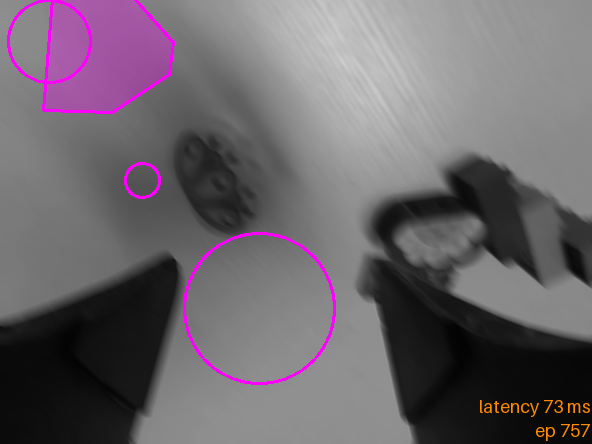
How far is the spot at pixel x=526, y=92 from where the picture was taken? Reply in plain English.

Close to 0.216 metres.

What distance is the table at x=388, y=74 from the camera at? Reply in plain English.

I'd say 0.207 metres.

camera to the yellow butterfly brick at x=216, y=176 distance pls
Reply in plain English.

It's about 0.195 metres away.

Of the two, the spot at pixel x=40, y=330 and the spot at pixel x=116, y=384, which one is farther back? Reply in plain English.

The spot at pixel x=116, y=384 is farther.

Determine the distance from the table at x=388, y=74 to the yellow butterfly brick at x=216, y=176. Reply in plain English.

Roughly 0.114 metres.

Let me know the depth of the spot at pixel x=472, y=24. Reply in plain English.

0.198 metres from the camera.

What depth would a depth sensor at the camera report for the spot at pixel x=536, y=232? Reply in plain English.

Close to 0.221 metres.

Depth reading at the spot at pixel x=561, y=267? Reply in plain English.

0.234 metres, roughly.

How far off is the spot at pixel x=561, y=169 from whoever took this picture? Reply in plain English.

About 0.239 metres from the camera.

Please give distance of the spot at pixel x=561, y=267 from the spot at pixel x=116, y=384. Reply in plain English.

Around 0.264 metres, point to point.

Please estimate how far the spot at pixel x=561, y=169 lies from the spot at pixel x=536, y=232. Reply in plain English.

Straight line: 0.054 metres.

